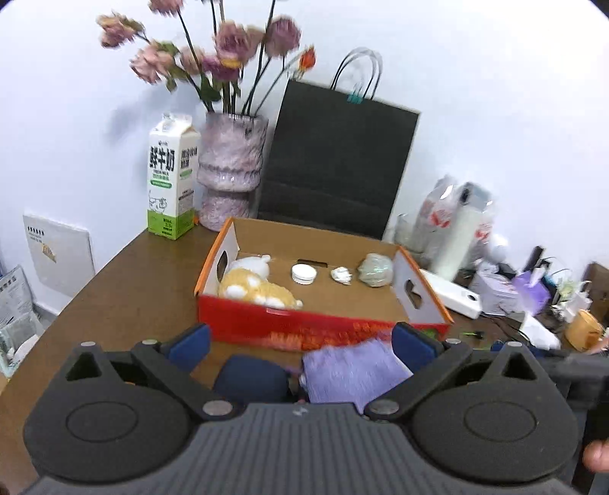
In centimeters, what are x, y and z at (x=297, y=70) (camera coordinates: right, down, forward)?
(-0.7, -26.4, 34.6)

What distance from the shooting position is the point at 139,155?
0.616m

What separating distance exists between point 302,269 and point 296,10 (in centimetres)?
55.1

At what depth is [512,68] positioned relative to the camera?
1.450 feet

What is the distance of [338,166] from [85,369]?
1.658 ft

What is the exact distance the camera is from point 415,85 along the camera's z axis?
1.677ft

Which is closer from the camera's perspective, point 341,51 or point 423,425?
point 423,425

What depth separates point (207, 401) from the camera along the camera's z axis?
61 millimetres

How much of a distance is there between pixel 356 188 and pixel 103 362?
51.0cm

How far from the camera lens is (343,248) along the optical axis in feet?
1.741

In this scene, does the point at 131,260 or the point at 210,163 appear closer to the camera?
the point at 131,260

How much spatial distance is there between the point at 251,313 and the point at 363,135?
0.373 meters

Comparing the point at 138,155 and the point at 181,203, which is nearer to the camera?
the point at 181,203

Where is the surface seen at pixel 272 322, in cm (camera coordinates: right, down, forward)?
(-3.4, 7.6, 31.4)

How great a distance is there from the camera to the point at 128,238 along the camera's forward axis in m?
0.732

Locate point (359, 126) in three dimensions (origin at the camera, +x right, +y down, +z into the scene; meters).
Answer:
(0.103, -0.235, 0.476)

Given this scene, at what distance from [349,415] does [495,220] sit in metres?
0.787

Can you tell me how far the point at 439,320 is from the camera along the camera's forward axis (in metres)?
0.367

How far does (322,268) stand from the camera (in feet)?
1.750

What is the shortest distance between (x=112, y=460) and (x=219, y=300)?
26.7 cm

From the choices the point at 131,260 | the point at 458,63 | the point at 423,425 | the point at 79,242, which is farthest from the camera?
the point at 79,242

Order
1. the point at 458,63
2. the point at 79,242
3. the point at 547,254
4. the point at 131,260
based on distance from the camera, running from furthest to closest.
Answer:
the point at 79,242 > the point at 547,254 > the point at 458,63 > the point at 131,260

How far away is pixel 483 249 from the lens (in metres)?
0.640
